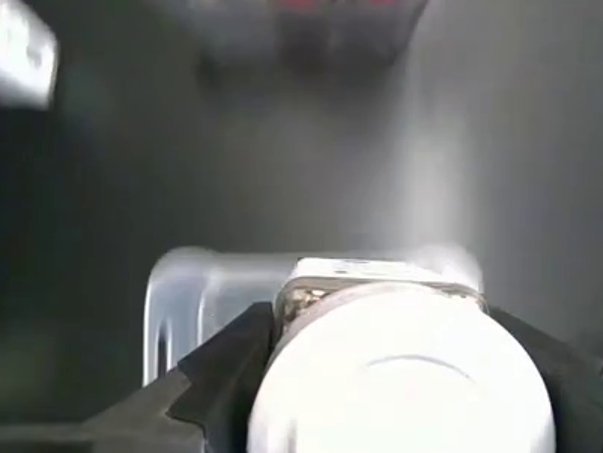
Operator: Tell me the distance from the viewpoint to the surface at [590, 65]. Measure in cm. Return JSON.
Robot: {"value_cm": 38.4}
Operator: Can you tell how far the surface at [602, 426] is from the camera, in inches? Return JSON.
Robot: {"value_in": 2.3}
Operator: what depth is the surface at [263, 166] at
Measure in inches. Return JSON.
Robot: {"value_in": 15.1}
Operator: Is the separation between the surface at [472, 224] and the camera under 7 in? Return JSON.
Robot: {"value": false}
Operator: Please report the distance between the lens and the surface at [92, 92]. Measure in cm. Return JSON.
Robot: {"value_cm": 40.5}
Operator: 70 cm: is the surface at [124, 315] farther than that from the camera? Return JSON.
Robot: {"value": false}
